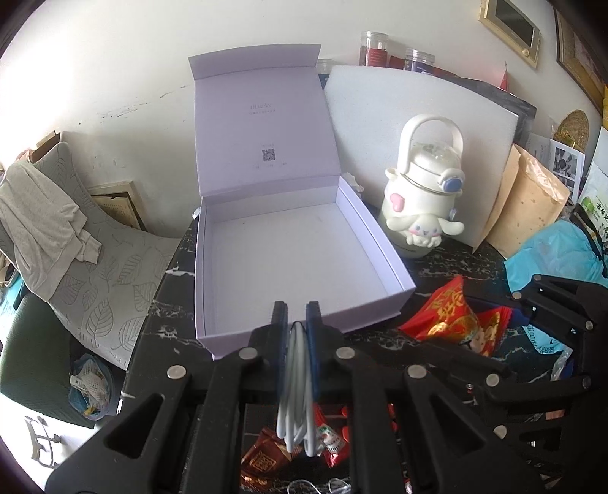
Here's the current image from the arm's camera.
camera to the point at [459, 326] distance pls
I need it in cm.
9.1 cm
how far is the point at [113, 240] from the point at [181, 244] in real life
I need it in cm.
57.7 cm
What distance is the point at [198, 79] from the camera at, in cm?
31.4 cm
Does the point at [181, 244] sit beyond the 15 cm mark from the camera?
yes
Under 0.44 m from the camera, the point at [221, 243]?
yes
